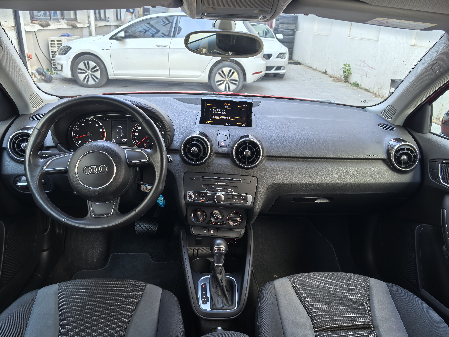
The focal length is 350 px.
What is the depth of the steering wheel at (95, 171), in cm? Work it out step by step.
Opposite edges: (24, 160), (167, 161)
Real span ≈ 39.4 cm
Span in the image = √((167 − 24)² + (161 − 160)²) = 143 px
Distance from the camera = focal length × real span / span in the image = 350 × 39.4 / 143 = 96.4 cm
